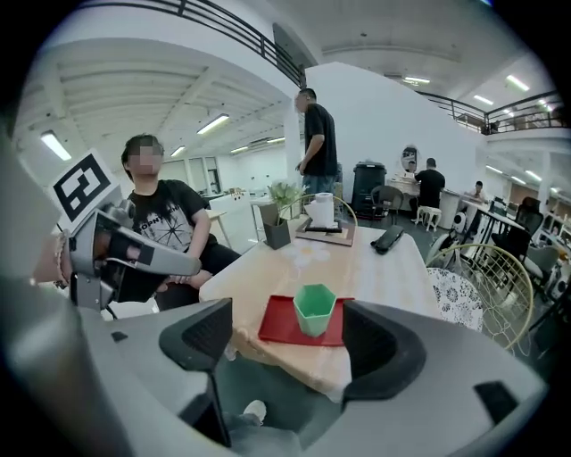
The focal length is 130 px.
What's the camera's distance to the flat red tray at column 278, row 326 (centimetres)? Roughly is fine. 24 centimetres.
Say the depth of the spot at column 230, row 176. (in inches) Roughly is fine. 198 inches.
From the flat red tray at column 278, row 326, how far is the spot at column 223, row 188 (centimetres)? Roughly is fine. 590 centimetres.
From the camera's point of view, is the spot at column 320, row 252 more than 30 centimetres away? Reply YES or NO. YES.
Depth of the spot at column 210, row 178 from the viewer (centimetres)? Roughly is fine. 461 centimetres.
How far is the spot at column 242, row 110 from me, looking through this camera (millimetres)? 2367 millimetres.
